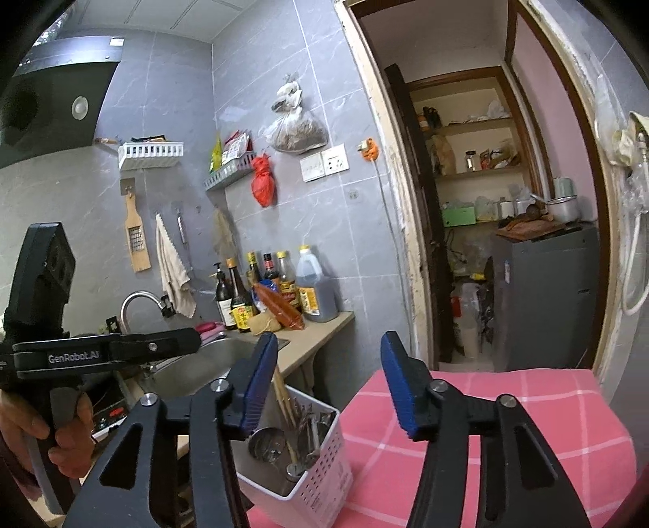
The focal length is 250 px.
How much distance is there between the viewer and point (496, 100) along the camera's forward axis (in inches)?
49.26

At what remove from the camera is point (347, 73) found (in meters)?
0.612

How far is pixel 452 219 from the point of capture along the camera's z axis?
1588 mm

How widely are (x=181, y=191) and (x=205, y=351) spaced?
0.636m

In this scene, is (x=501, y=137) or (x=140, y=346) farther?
(x=501, y=137)

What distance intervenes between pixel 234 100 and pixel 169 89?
0.338m

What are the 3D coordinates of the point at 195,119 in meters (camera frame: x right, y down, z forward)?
(-0.606, -0.715, 0.877)

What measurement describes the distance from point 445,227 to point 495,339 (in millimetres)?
859

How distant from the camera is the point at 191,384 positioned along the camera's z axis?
27.96 inches

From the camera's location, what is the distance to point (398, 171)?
65.2cm

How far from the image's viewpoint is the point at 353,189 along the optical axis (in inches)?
28.68

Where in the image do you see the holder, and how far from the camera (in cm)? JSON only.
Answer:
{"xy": [312, 474], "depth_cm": 15.8}

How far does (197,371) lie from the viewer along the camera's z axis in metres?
0.750

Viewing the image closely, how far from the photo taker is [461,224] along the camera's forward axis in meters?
1.557

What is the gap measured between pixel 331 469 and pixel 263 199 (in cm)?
82.3

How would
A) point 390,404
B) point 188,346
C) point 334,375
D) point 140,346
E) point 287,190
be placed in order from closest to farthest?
point 140,346
point 188,346
point 390,404
point 287,190
point 334,375

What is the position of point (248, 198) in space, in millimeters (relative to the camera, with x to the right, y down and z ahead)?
(-321, -311, 968)

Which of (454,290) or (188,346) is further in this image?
(454,290)
